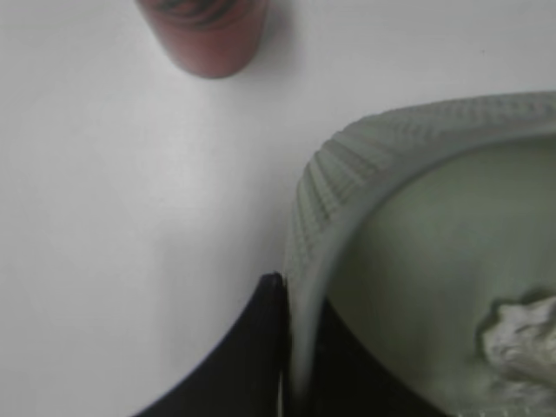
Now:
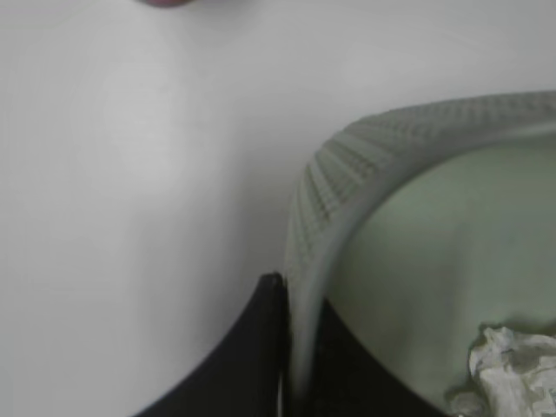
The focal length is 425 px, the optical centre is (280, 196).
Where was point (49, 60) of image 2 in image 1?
[118, 129]
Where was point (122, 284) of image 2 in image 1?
[181, 335]
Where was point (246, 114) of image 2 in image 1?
[296, 169]
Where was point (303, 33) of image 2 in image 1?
[348, 92]
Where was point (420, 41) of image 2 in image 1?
[461, 93]
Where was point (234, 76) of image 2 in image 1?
[284, 134]
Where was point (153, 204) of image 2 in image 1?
[210, 257]
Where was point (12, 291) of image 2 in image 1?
[82, 343]
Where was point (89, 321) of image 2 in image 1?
[151, 372]
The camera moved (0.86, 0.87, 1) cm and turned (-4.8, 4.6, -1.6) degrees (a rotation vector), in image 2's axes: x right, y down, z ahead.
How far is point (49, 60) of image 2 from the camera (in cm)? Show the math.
Match in image 1: (118, 129)
Lens distortion: small
With the camera's turn undone = (118, 129) rotated by (4.8, -4.6, 1.6) degrees = (77, 84)
Parallax in x = 77 - 49 = 28 px
Pixels from centre = 77 - 280 = -203 px
Depth = (focal length × move right - pixels from centre × move ahead) / parallax = (425 × 0.86 - (-203) × 1) / 28 = (365.5 - (-203)) / 28 = 568.5 / 28 = 20.3 cm
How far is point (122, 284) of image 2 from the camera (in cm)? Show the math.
Match in image 1: (181, 335)
Lens distortion: small
With the camera's turn undone = (181, 335) rotated by (4.8, -4.6, 1.6) degrees = (144, 296)
Parallax in x = 144 - 122 = 22 px
Pixels from centre = 144 - 280 = -136 px
Depth = (focal length × move right - pixels from centre × move ahead) / parallax = (425 × 0.86 - (-136) × 1) / 22 = (365.5 - (-136)) / 22 = 501.5 / 22 = 22.8 cm
